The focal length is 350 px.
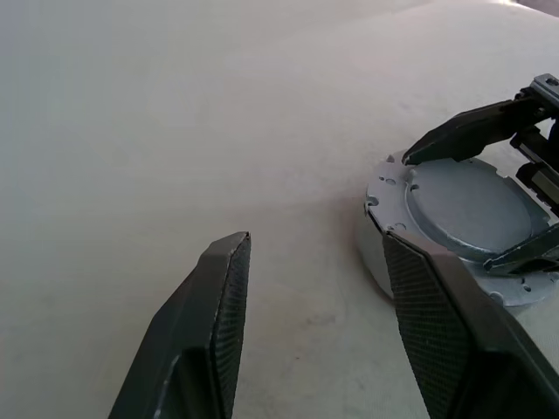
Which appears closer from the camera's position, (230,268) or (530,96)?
(230,268)

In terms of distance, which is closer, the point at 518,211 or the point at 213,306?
the point at 213,306

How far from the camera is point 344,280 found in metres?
0.168

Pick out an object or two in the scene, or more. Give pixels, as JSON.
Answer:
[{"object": "motor housing", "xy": [377, 262]}]

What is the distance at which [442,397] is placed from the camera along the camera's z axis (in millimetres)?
66

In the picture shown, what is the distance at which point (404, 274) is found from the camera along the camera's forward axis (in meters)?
0.086

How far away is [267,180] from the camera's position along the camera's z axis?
0.203 meters

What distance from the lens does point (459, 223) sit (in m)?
0.151

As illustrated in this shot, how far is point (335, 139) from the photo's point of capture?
23.6cm

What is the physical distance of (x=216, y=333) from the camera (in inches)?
2.40

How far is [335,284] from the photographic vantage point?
166mm

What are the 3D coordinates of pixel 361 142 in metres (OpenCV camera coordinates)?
(0.055, -0.048, 0.237)

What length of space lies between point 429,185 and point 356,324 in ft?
0.246

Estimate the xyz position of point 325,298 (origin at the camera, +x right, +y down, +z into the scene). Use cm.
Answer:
(2.0, 4.0, 15.9)

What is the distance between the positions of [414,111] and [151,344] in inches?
10.76

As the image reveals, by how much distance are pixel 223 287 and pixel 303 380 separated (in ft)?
0.272

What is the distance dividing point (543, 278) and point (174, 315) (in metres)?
0.155

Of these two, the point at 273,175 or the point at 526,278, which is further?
the point at 273,175
